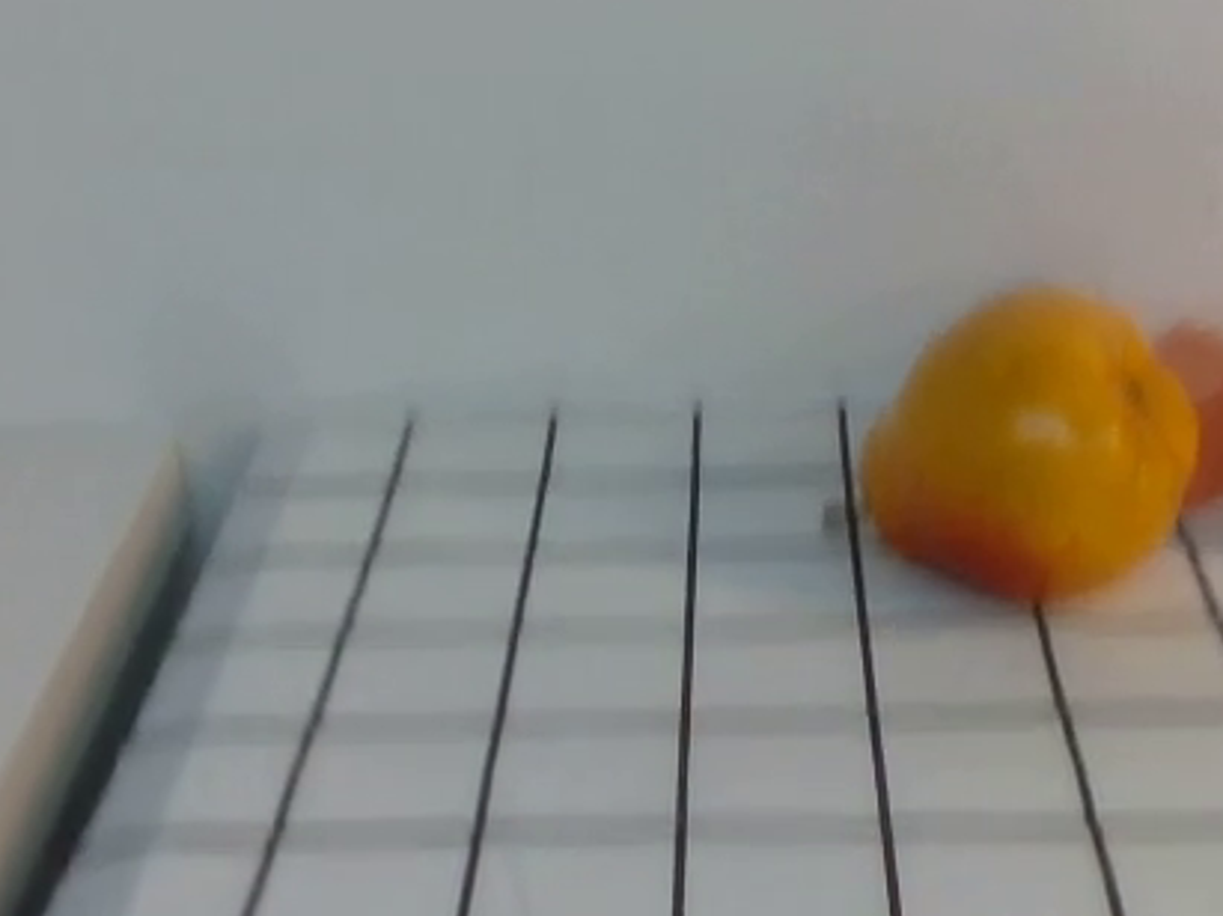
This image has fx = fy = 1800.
**The orange @ 1028,441 never gets reached by a sideways scan starting at the image centre if the scan goes which way, left or right?
A: left
B: right**
A

**Does the right half of the photo contain less or more of the orange @ 1028,441 than the left half?
A: more
B: less**
A

